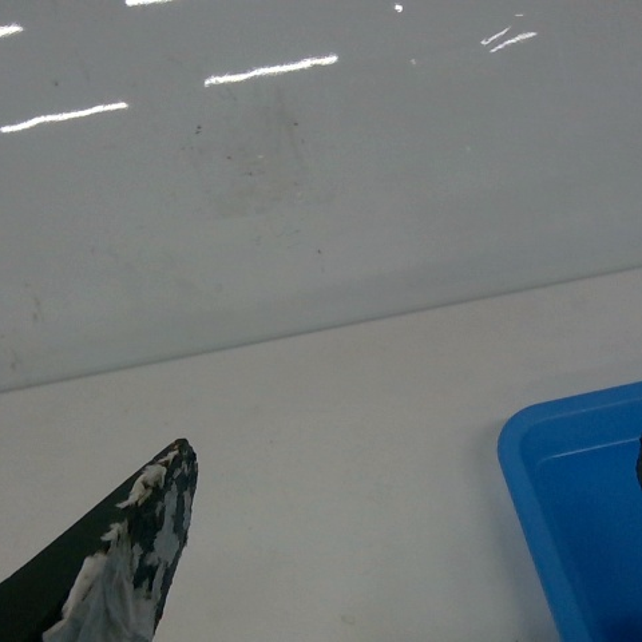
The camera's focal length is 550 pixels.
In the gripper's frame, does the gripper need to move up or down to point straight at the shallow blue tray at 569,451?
down
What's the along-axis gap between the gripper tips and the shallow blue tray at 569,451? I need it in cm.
18.7
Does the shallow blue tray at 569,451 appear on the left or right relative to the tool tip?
right
